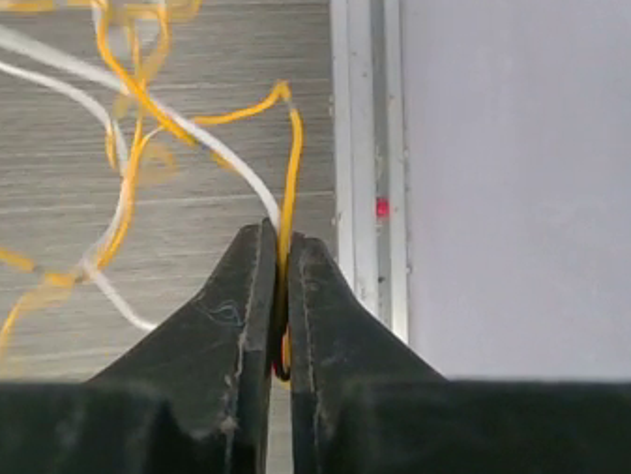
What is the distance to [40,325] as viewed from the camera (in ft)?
1.301

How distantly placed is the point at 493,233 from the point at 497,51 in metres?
0.079

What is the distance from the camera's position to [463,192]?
38.3cm

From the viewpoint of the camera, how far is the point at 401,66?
438mm

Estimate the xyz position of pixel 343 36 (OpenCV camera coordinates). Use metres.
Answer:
(0.014, -0.104, 0.411)

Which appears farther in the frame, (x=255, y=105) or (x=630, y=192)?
(x=255, y=105)

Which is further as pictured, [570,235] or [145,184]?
[145,184]

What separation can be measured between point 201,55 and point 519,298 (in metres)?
0.192

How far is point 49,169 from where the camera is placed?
1.279 ft

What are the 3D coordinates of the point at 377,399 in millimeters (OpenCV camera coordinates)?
(3, 7, 36)

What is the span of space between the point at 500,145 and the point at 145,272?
0.601 ft

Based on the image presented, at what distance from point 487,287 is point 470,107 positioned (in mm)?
81

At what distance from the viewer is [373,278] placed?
1.446ft

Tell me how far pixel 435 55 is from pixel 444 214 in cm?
7.9

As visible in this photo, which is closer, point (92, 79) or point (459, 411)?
point (459, 411)

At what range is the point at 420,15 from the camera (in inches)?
16.01

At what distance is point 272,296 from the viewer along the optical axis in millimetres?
112

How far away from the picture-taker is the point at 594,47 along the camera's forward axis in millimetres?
268

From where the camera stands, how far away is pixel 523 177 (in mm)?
326

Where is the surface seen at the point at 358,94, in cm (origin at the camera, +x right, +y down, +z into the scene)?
(2.2, -7.5, 42.1)

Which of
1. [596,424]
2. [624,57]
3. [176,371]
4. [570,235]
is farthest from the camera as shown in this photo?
[570,235]

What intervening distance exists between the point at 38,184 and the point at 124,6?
0.318 feet

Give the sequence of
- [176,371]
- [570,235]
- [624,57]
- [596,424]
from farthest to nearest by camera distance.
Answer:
[570,235], [624,57], [176,371], [596,424]
